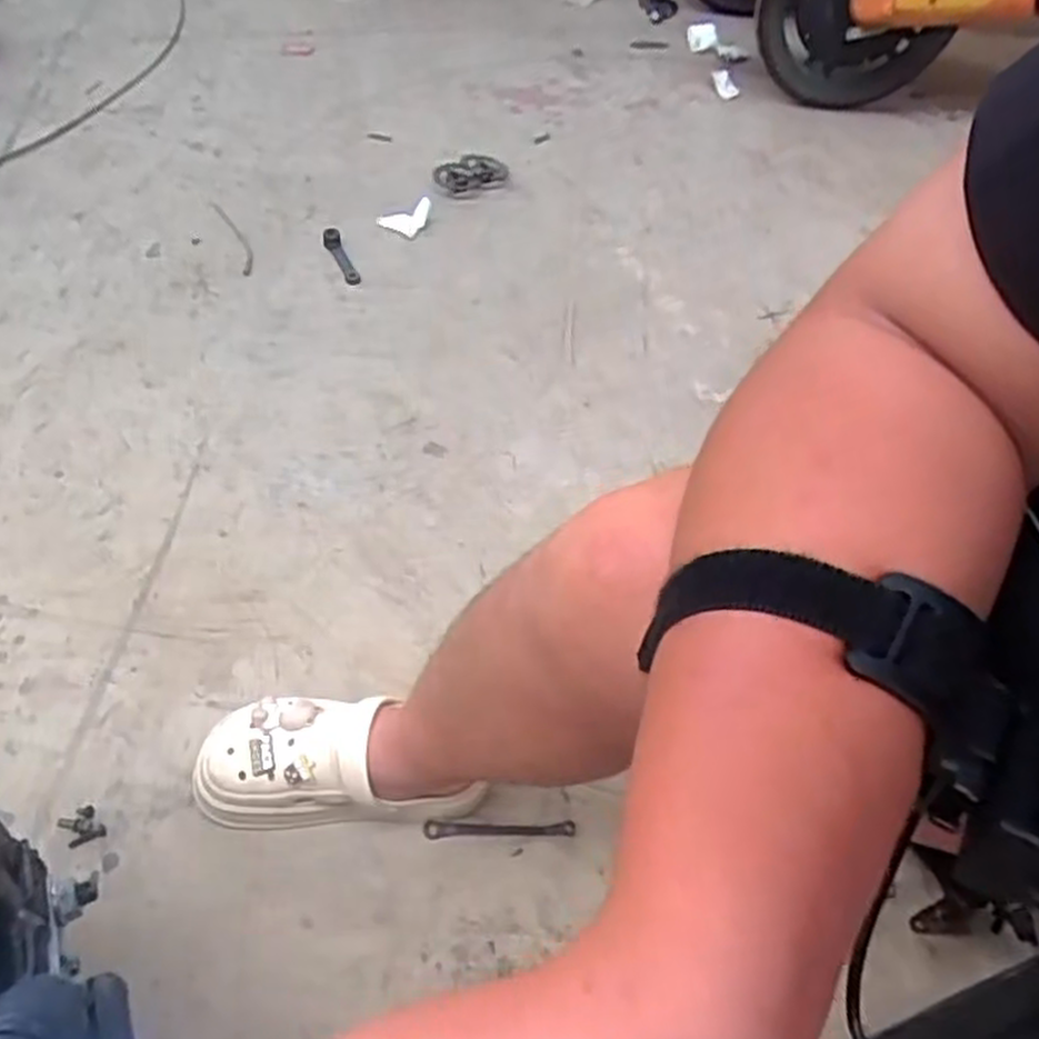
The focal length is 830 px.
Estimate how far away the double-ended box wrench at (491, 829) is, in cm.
76.5
